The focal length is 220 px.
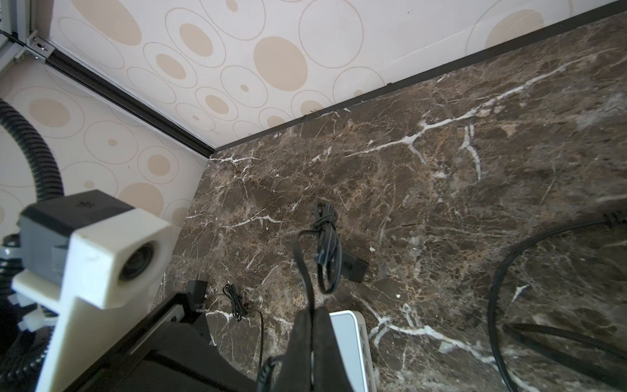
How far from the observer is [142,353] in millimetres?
120

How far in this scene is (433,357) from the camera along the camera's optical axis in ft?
0.68

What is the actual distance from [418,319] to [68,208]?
0.27m

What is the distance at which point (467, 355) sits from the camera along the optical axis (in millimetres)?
193

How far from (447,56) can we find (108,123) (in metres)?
0.76

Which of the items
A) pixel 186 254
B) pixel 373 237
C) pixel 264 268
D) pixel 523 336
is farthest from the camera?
pixel 186 254

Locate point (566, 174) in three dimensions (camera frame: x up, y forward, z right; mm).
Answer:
(19, 199, 229)

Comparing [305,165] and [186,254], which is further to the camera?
[186,254]

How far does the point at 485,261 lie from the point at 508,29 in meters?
0.29

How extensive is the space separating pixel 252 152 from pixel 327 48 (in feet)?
0.93

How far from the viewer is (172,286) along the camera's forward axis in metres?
0.53

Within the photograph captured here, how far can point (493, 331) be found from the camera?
7.30 inches

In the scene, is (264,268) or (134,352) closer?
(134,352)

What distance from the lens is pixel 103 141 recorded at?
55.3cm

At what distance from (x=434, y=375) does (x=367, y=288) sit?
3.63 inches

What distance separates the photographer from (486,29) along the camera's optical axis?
294 mm

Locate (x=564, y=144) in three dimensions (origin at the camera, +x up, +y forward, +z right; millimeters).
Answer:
(46, 208, 237)

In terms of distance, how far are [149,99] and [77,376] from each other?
2.162ft

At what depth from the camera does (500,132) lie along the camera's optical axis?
0.24 metres

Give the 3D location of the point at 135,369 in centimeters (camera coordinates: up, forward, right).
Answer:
(-8.2, 11.2, -8.9)

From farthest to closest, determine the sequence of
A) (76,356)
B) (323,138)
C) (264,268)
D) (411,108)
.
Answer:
(323,138) → (264,268) → (411,108) → (76,356)

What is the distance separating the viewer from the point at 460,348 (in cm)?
19.8

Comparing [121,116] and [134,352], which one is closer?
[134,352]
